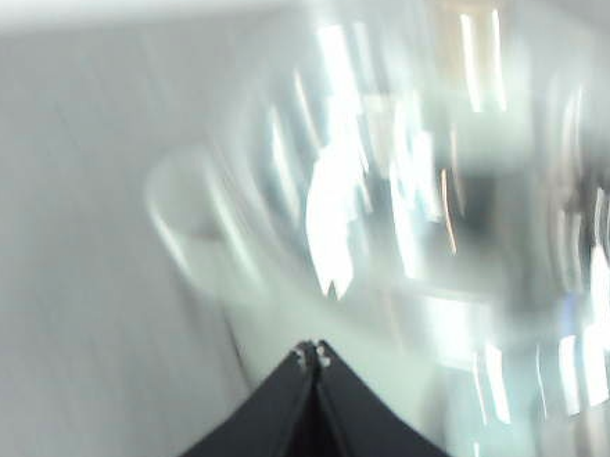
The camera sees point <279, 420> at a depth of 9.5 centimeters.
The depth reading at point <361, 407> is 9.9 centimeters.
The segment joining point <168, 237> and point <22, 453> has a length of 15.6 centimeters.
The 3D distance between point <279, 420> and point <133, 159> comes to 48.2 centimeters.
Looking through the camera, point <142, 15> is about 73.1 centimeters away.
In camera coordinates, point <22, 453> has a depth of 34.8 centimeters.
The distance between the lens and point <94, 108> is 60.4 centimeters.
